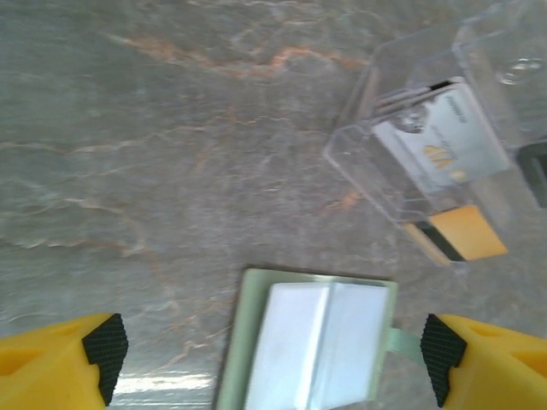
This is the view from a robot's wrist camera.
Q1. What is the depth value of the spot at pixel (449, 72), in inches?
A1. Roughly 7.6 in from the viewpoint.

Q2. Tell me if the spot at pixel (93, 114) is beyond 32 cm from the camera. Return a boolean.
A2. false

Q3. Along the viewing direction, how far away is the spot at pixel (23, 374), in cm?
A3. Roughly 6.1 cm from the viewpoint.

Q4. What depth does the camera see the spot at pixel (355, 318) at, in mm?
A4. It's about 262 mm away.

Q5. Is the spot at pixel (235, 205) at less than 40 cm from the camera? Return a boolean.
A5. true

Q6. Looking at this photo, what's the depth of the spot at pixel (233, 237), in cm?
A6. Depth: 20.4 cm.

